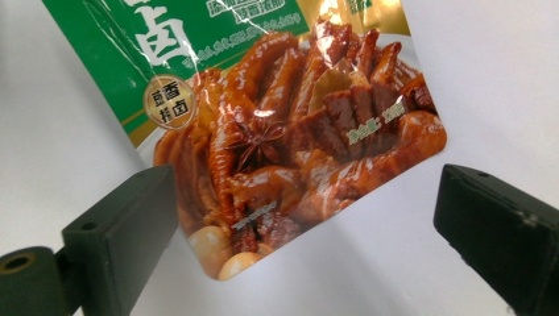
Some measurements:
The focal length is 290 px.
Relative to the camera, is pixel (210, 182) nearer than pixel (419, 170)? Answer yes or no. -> Yes.
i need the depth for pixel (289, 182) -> Approximately 6.1 inches.
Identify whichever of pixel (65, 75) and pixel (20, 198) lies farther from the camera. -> Pixel (65, 75), I'd say.
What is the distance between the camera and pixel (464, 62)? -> That's 8.2 inches.
